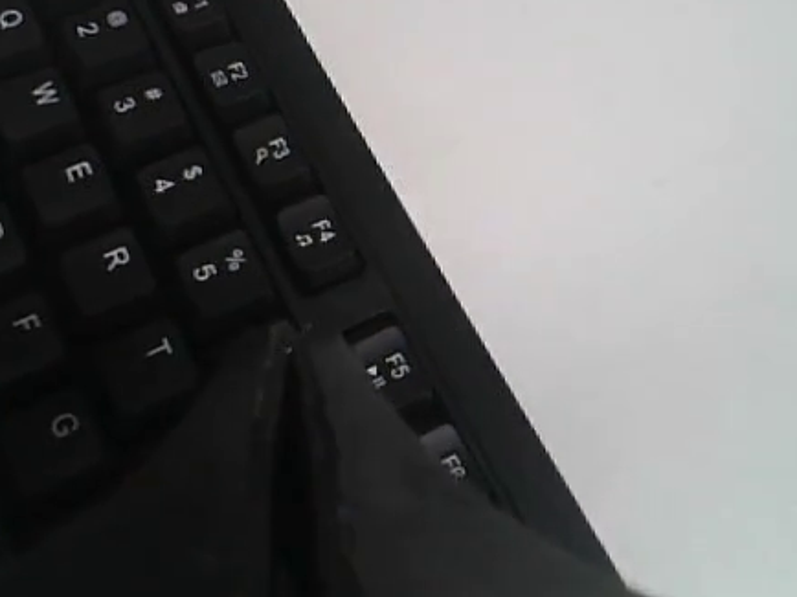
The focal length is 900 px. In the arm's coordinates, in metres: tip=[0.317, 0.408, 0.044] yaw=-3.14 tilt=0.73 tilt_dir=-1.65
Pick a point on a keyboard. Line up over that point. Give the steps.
Keyboard: at (26, 142)
Spot straight below the gripper: (262, 466)
Offset right in the picture ~ -0.047 m
Offset up in the picture ~ 0.060 m
Picture right, in the arm's axes = (cos(yaw), sin(yaw)) = (cos(-3.14), sin(-3.14)) = (-1.000, -0.002)
Picture up, in the arm's axes = (-sin(yaw), cos(yaw)) = (0.002, -1.000)
Move = offset right * picture right + offset up * picture up = -0.047 * (-1.000, -0.002) + 0.060 * (0.002, -1.000) = (0.047, -0.060) m
New position = tip + move = (0.317, 0.408) + (0.047, -0.060) = (0.364, 0.348) m
Length of the move = sqrt(0.047**2 + (-0.060)**2) = 0.076 m
Lined up already (within 0.02 m)? 0.076 >= 0.02, so no
